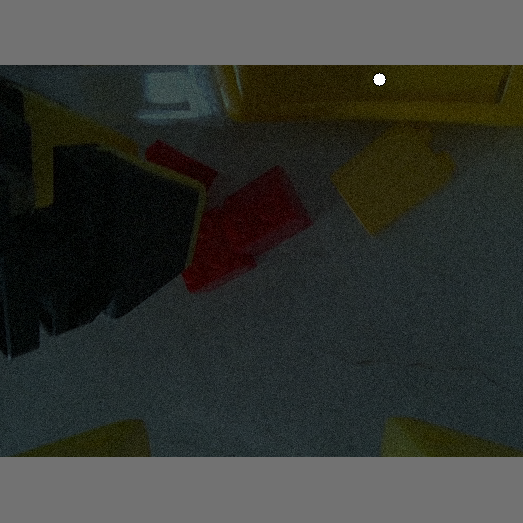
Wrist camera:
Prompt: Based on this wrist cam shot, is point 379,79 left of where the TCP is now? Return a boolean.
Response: False

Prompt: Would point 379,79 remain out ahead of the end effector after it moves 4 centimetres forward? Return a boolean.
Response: True

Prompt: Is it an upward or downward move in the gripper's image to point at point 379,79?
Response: It has to go up to point at point 379,79.

